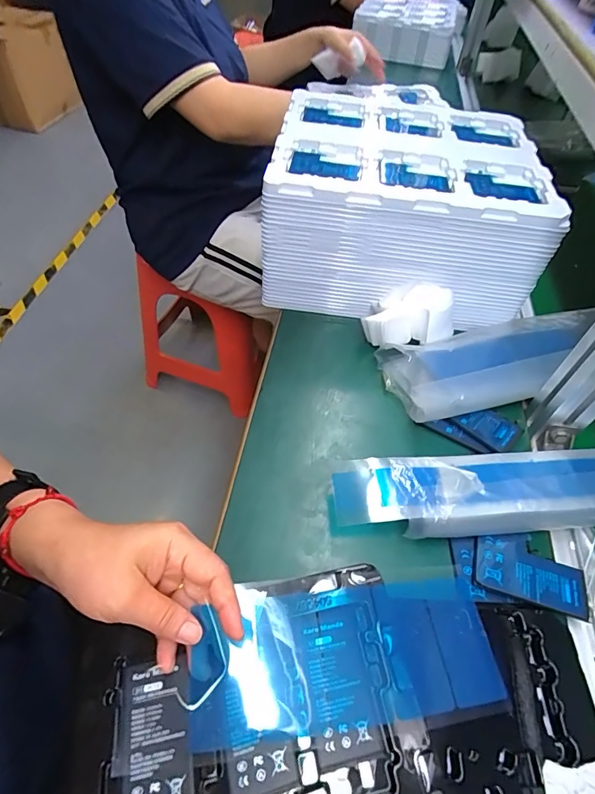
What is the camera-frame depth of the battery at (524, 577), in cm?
35.6
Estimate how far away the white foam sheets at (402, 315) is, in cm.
49.6
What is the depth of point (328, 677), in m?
0.292
